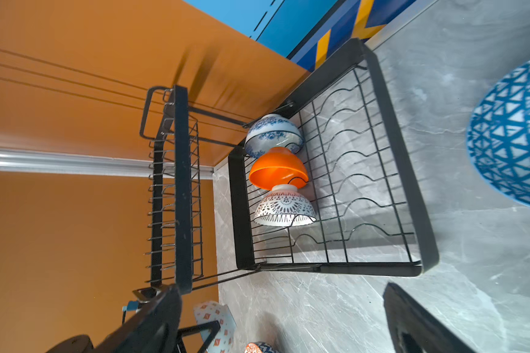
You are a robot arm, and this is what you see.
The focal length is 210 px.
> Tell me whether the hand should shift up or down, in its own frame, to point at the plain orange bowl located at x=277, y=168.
Down.
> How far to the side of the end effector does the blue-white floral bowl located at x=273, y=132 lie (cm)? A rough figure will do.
Left 1cm.
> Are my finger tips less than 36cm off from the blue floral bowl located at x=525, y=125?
Yes.
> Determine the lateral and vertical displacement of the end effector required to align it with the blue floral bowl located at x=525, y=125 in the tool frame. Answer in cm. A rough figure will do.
Right 23cm; up 4cm.
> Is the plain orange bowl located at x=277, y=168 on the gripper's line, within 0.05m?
No.
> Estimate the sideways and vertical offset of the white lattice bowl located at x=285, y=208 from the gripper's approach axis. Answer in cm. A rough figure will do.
Right 1cm; down 10cm.
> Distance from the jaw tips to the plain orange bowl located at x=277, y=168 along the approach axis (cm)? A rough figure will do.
About 29cm.
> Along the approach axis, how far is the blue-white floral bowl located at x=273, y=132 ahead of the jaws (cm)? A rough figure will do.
About 31cm.
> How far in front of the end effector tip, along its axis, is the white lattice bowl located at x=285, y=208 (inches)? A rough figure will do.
About 8in.
